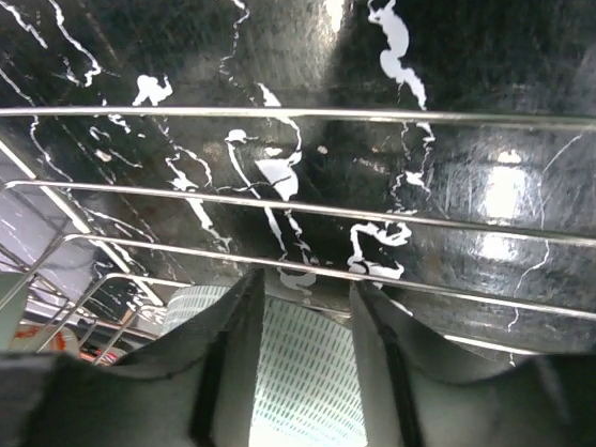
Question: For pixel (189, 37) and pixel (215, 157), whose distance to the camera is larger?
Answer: pixel (215, 157)

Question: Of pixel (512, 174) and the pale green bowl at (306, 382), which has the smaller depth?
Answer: pixel (512, 174)

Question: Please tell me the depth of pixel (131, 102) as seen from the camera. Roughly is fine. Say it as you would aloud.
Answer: fourteen centimetres

